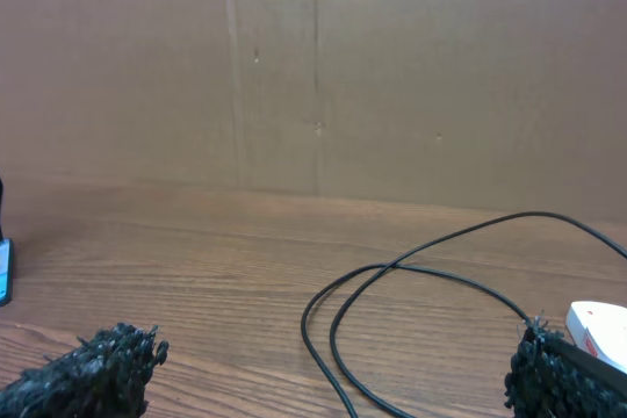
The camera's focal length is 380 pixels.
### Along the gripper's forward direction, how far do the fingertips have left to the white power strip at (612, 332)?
It's 15.1 centimeters.

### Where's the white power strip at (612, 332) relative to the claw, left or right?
Pretty sure it's right.

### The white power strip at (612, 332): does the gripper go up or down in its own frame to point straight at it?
The gripper should go down.

